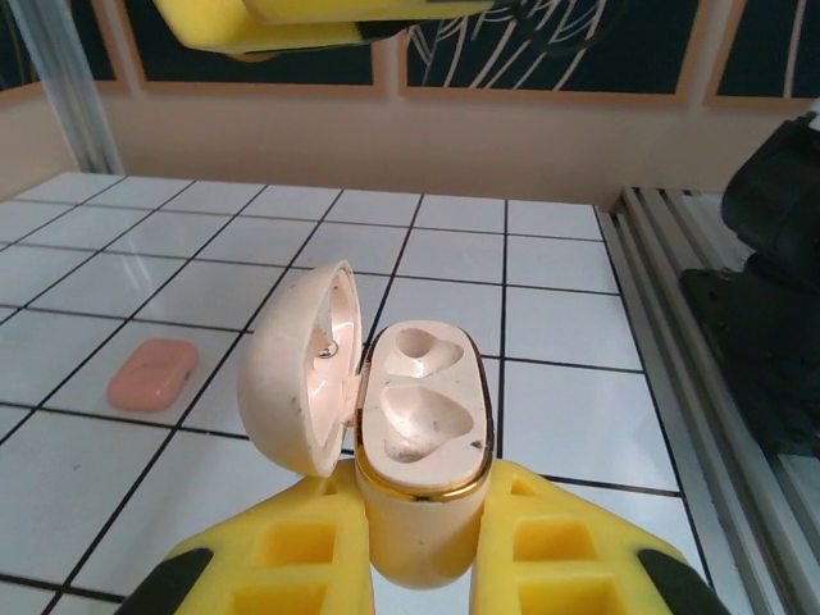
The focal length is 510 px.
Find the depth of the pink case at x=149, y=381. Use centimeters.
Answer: 32
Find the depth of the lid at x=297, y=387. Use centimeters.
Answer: 7
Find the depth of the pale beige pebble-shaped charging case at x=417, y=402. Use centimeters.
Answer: 9
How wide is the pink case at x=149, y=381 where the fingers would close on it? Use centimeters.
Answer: 6
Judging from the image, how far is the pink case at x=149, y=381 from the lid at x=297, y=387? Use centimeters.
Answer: 30
